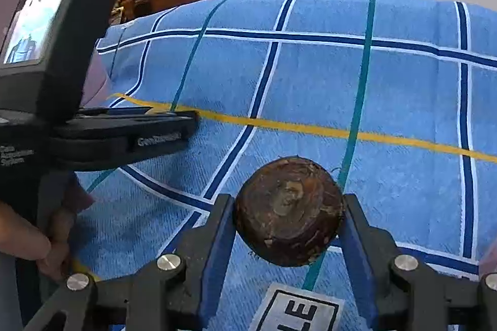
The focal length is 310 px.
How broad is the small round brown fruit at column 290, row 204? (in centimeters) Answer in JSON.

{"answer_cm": 3.8}

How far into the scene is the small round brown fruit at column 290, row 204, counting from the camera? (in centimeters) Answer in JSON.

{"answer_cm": 10.3}

